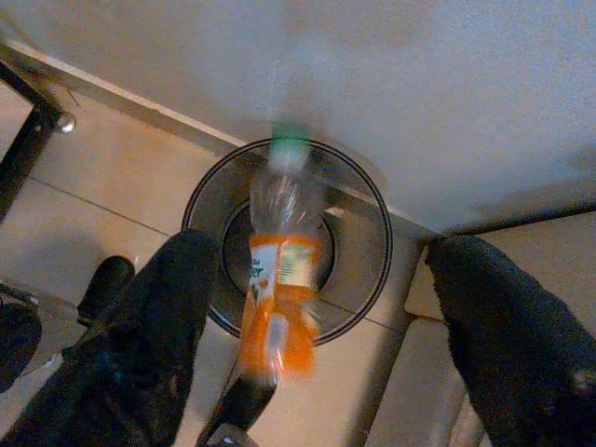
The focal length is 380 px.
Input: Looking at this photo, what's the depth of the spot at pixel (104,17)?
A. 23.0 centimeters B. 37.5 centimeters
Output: B
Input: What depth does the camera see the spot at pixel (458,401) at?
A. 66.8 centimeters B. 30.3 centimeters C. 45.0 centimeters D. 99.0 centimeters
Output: C
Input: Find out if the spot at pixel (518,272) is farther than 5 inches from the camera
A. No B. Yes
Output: A
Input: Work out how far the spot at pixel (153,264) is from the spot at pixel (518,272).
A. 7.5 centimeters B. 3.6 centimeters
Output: A
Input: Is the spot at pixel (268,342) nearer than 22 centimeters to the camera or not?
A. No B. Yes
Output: A
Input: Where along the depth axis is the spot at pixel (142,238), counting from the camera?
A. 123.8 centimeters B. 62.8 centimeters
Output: B
